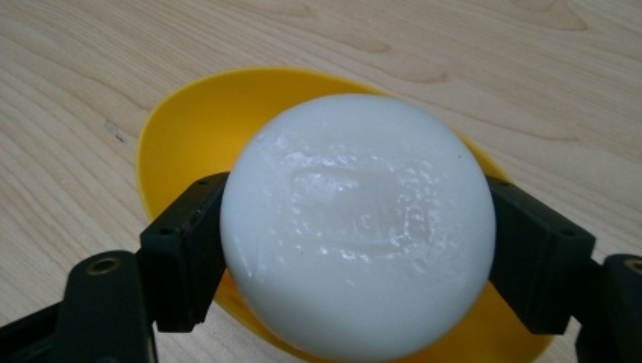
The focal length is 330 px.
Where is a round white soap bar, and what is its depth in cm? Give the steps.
Pixel: (358, 215)
Edge pixels: (221, 228), (494, 228)
Size in pixels = 494 - 221 = 273 px
True size ≈ 6.0 cm
Depth = focal length * true size / size in pixels = 330 * 6.0 / 273 = 7.3 cm
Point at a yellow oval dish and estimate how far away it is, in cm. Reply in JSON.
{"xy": [202, 126], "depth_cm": 11.5}
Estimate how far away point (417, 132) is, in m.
0.08
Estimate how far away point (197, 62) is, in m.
0.18
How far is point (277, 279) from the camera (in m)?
0.07
